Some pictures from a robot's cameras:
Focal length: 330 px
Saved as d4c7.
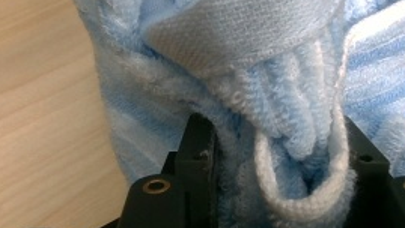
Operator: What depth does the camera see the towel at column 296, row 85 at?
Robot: 7.3 cm
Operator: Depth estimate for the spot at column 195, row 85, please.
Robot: 8.8 cm
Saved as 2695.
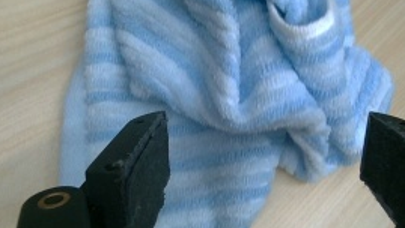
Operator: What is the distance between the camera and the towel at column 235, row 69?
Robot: 13.6 cm
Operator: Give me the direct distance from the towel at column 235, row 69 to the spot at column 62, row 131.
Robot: 8.8 cm
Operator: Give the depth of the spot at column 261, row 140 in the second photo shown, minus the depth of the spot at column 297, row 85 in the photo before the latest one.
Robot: 8.3 cm
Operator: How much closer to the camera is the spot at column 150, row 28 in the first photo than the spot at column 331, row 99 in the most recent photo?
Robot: 5.1 cm
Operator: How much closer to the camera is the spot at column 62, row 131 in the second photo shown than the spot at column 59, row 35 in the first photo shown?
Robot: 7.4 cm
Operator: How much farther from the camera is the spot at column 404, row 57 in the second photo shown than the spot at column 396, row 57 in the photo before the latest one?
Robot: 15.0 cm
